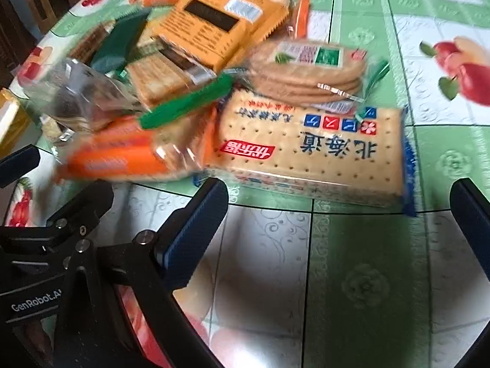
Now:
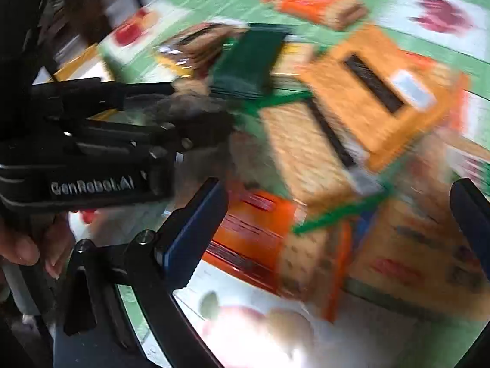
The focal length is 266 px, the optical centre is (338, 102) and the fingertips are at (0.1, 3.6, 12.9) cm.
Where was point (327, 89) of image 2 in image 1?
[173, 32]
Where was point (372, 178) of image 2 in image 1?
[206, 70]
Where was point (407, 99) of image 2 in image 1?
[239, 17]
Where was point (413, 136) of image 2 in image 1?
[250, 44]
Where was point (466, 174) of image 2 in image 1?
[303, 57]
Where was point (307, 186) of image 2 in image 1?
[152, 88]
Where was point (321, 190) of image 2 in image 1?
[163, 88]
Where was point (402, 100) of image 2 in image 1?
[234, 18]
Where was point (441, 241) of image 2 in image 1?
[288, 116]
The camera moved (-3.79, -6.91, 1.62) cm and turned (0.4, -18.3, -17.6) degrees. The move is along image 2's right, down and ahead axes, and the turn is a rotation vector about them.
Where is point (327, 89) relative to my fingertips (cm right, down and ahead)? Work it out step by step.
In image 1: (173, 32)
Lens distortion: too large to triangulate
Depth ~ 18.6 cm
Right of the camera = (x - centre x) * depth / focal length = (327 - 338) * 18.6 / 266 = -0.8 cm
Down from the camera = (y - centre y) * depth / focal length = (89 - 102) * 18.6 / 266 = -0.9 cm
From the fingertips = (right, down, depth) - fingertips = (-0.8, -0.9, 18.6) - (0.1, 3.6, 12.9) = (-0.9, -4.5, 5.7) cm
Between the fingers? no
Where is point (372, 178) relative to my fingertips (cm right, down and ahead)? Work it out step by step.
In image 1: (206, 70)
Lens distortion: noticeable, but triangulation still works here
With the camera's turn undone = (206, 70) rotated by (-0.4, 18.3, 17.6) degrees = (313, 52)
Parallax in y = 52 - 178 = -126 px
Pixels from centre = 52 - 102 = -50 px
Depth = (focal length * move down - pixels from centre * move ahead) / parallax = (266 * (-6.91) - (-50) * 1.62) / (-126) = (-1838.06 - (-81)) / (-126) = -1757.06 / (-126) = 13.9 cm
Right of the camera ~ 1.8 cm
Down from the camera ~ 4.2 cm
From the fingertips = (right, down, depth) - fingertips = (1.8, 4.2, 13.9) - (0.1, 3.6, 12.9) = (1.7, 0.6, 1.0) cm
Between the fingers? maybe
